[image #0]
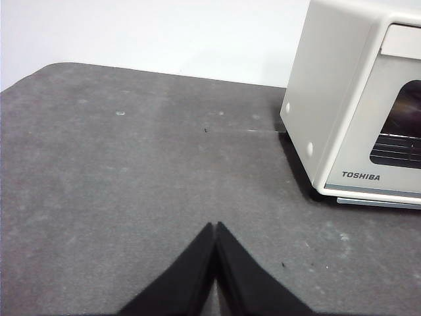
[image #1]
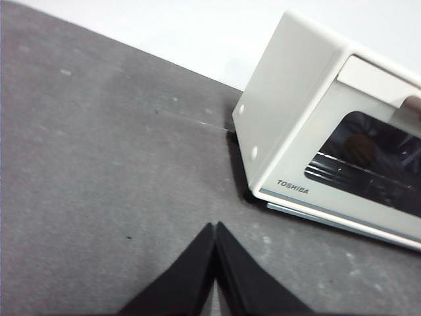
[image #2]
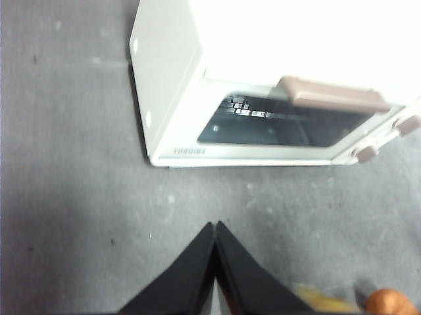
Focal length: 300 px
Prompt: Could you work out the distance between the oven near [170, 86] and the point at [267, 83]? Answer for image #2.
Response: approx 9.1 cm

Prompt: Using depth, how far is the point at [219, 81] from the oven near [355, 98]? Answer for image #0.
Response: Just about 47.3 cm.

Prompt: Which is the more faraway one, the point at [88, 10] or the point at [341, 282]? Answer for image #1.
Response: It would be the point at [88, 10].

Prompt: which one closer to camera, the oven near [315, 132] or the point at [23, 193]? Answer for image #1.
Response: The point at [23, 193] is the nearer one.

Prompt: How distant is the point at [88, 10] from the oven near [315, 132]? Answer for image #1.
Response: approx 56.6 cm

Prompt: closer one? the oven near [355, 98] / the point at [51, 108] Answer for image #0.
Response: The oven near [355, 98] is closer to the camera.

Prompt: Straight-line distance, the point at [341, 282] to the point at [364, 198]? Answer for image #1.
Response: Looks like 10.1 cm.

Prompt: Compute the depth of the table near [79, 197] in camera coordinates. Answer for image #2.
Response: 32.7 cm or so.

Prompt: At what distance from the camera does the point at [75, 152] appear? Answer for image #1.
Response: Depth: 31.7 cm.

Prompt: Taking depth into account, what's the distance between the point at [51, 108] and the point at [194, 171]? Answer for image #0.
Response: Straight line: 27.6 cm.

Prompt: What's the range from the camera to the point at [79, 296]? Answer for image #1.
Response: 20.5 cm from the camera.

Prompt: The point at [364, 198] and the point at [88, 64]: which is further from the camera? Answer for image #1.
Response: Looks like the point at [88, 64].

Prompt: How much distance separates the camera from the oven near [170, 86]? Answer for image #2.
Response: I'd estimate 28.8 cm.

